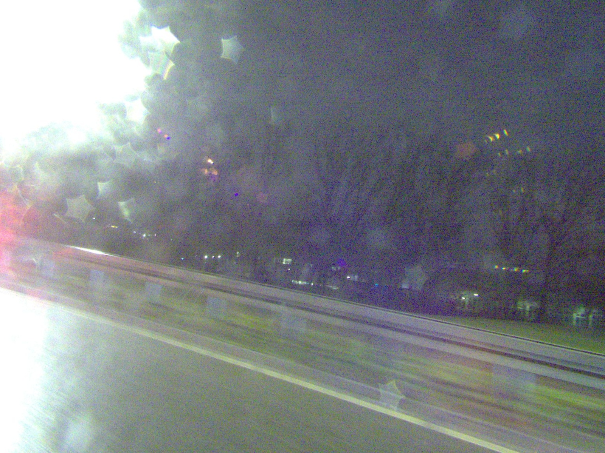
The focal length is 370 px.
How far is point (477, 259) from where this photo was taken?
190ft

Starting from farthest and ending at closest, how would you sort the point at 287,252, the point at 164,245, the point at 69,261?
the point at 164,245
the point at 287,252
the point at 69,261

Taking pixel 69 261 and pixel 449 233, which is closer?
pixel 69 261

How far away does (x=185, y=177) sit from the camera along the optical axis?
44.3 meters

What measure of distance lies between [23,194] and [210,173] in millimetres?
21889

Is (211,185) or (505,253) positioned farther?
(505,253)

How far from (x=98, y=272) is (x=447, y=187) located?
7262cm

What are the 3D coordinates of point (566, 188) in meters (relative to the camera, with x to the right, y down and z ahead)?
(38.71, -5.33, 56.97)

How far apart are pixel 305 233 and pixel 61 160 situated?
26.5m

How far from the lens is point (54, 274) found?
8149 millimetres

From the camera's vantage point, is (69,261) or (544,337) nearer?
(69,261)

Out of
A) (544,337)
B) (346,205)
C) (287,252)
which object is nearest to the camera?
(544,337)

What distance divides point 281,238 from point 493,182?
44.7 m

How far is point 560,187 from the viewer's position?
192 feet

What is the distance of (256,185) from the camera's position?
2373 inches

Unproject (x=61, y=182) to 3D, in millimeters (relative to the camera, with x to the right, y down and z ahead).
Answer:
(-22740, -3976, 34266)

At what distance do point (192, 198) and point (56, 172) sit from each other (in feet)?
44.2

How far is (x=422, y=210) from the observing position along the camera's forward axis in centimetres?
4172

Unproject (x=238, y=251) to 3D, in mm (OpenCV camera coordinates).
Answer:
(-8478, 3130, 48875)

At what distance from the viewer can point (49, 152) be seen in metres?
33.4

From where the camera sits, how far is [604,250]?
4568 centimetres

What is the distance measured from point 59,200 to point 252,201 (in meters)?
24.5

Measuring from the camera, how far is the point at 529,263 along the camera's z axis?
46.5 m
